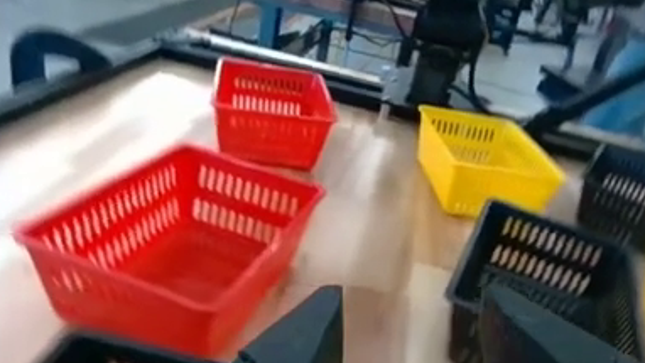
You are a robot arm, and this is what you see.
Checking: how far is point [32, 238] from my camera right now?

285 mm

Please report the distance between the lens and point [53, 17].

3475 mm

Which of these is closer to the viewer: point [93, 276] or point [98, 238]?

point [93, 276]

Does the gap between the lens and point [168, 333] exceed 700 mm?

no

